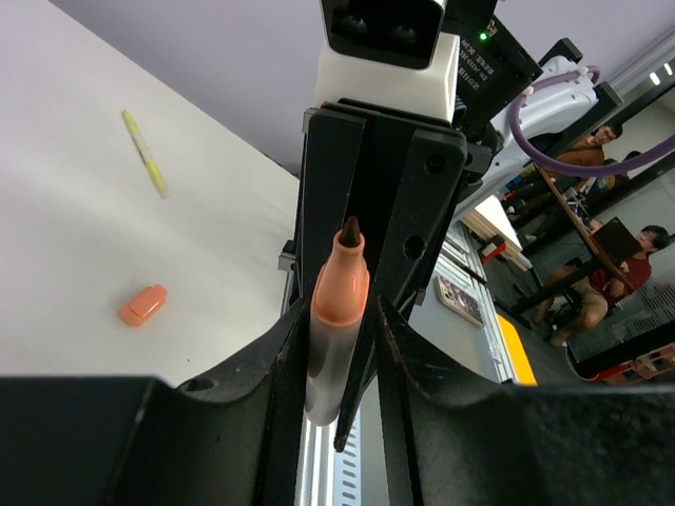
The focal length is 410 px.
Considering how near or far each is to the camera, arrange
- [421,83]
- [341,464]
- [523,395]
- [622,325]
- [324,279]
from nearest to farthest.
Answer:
[523,395], [324,279], [421,83], [341,464], [622,325]

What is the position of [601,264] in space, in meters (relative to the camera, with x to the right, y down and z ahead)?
(2.075, 0.072, 3.287)

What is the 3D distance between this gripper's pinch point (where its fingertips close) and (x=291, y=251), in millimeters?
82

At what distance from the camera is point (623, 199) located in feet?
12.99

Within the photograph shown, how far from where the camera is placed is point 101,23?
634mm

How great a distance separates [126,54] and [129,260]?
17.12 inches

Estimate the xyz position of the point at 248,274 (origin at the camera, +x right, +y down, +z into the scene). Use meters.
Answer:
(-0.120, 0.025, 0.523)

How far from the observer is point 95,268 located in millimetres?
389

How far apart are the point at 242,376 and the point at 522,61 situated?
20.3cm

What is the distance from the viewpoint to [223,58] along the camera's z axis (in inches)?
26.36

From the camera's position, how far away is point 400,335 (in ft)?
0.34

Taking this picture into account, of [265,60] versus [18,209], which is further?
[265,60]

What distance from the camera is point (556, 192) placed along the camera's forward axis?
11.933 ft

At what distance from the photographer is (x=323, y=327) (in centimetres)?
12.5

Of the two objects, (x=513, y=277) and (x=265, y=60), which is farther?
(x=513, y=277)

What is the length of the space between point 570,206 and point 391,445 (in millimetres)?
3951

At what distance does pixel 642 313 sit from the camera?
3.66 metres

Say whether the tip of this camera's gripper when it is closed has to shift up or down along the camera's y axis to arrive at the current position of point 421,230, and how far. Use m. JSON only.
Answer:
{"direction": "up", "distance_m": 0.028}

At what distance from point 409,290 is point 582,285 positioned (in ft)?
13.17

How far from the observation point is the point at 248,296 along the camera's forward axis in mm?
501

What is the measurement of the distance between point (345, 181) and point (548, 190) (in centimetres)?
421.7

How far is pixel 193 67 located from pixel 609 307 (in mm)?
3897

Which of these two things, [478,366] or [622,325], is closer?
[478,366]

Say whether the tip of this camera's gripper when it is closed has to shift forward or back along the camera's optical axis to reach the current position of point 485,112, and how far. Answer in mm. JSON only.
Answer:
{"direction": "forward", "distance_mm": 73}

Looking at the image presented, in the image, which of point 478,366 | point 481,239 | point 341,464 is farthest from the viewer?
point 481,239

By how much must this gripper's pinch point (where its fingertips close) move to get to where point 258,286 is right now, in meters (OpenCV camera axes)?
(-0.105, 0.021, 0.373)

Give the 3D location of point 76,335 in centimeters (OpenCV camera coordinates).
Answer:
(-22.4, 6.8, 34.3)
